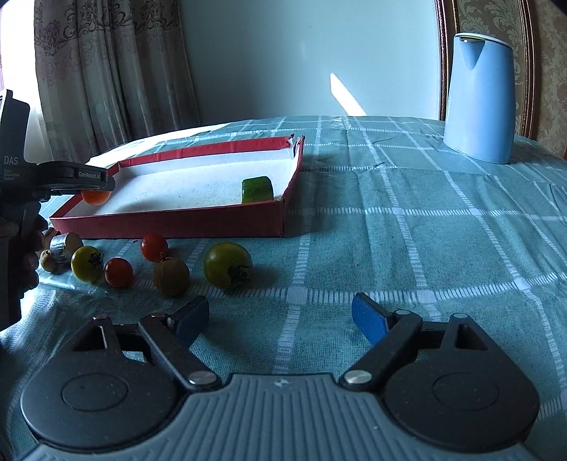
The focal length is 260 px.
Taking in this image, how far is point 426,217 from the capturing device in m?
0.225

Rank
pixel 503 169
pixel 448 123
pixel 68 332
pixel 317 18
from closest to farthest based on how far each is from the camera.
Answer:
pixel 68 332
pixel 503 169
pixel 448 123
pixel 317 18

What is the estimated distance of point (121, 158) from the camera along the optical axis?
1.834 ft

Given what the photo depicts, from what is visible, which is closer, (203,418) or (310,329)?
(203,418)

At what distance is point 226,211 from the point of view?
0.694 feet

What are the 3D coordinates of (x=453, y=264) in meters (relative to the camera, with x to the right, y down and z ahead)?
(0.133, 0.022, 0.171)

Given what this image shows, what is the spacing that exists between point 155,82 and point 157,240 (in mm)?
1246

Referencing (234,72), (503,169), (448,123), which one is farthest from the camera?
(234,72)

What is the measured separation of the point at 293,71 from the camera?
1.011 m

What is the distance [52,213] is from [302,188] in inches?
17.76

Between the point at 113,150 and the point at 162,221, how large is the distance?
656 mm

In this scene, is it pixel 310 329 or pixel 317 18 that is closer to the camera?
pixel 310 329

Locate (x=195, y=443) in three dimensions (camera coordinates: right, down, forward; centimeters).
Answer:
(-1.5, 3.8, 3.6)

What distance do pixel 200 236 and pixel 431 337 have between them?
0.665 ft

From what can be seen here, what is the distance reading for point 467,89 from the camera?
31.7cm

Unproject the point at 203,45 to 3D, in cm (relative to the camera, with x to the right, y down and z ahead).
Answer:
(-39.8, -98.4, 106.8)

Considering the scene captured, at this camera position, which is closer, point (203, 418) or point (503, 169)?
point (203, 418)

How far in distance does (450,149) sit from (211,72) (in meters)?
1.219

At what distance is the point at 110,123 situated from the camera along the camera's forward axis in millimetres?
829

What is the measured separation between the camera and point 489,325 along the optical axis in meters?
0.121

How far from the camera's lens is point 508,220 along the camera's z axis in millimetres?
204

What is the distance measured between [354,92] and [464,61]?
0.734 m

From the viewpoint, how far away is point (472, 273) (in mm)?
160
